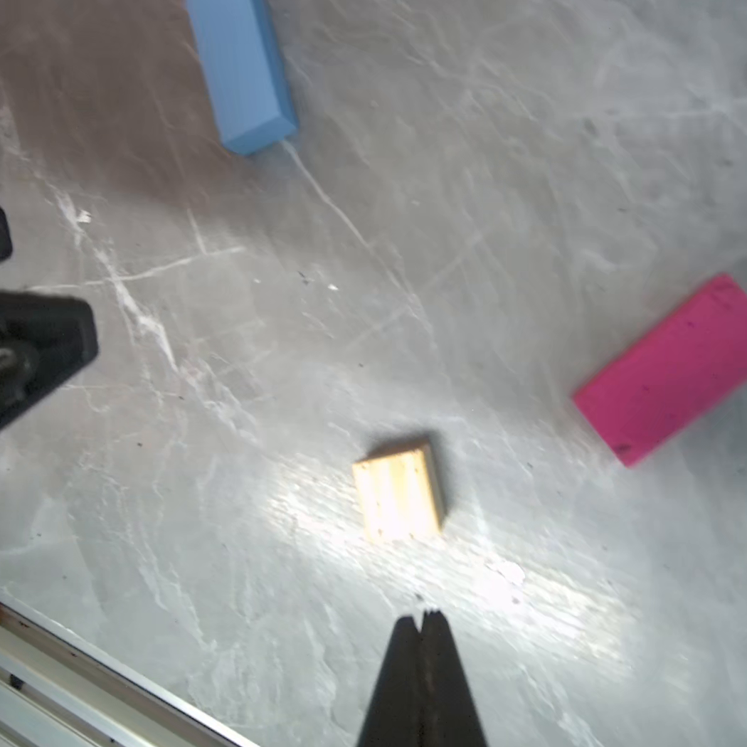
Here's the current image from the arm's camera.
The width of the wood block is 3.1 cm.
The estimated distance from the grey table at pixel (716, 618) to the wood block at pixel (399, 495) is 11.9 cm.
